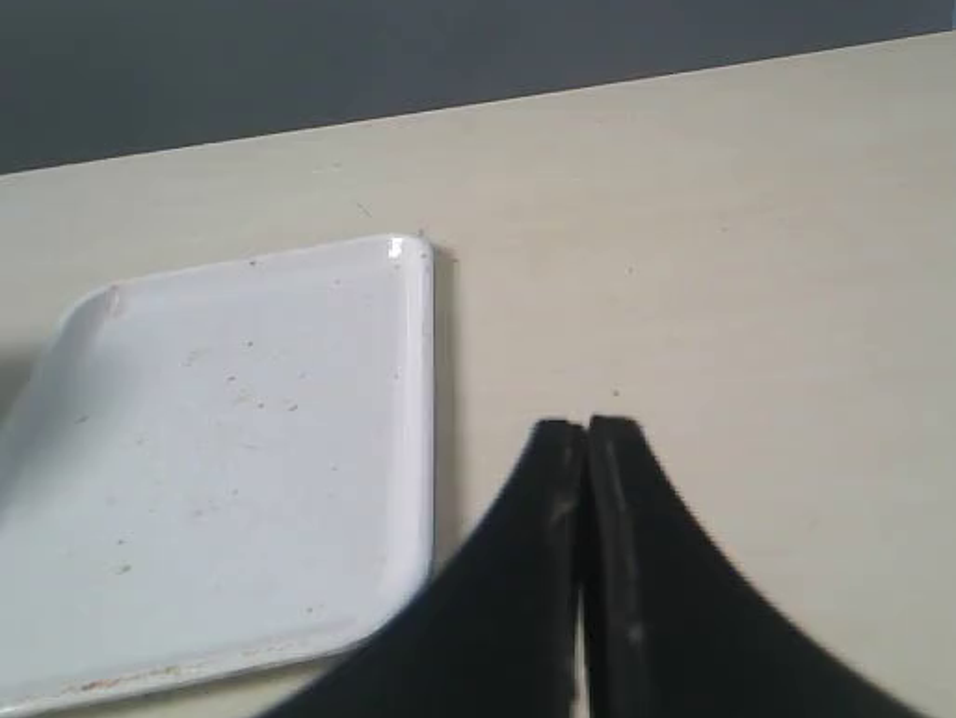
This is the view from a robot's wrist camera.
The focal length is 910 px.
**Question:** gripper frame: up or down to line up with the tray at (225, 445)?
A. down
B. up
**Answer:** A. down

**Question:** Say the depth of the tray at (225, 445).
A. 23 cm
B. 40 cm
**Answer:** B. 40 cm

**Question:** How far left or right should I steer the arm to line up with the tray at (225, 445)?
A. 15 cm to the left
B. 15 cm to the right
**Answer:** A. 15 cm to the left

